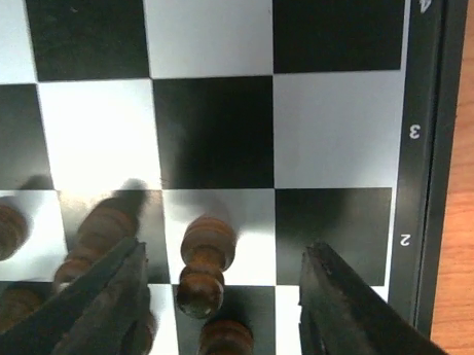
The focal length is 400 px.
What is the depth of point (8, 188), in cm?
11.7
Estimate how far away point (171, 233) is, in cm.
11.7
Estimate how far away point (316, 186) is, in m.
0.11
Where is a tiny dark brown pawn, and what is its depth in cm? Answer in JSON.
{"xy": [226, 341], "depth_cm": 11.7}
